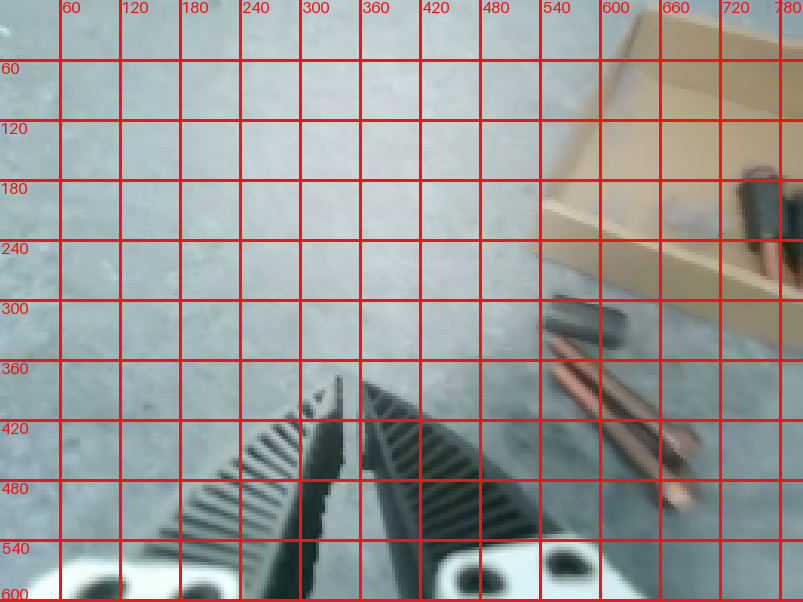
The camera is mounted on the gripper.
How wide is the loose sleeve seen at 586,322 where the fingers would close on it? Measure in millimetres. 16
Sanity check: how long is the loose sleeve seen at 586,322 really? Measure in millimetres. 34
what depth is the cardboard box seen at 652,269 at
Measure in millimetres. 236
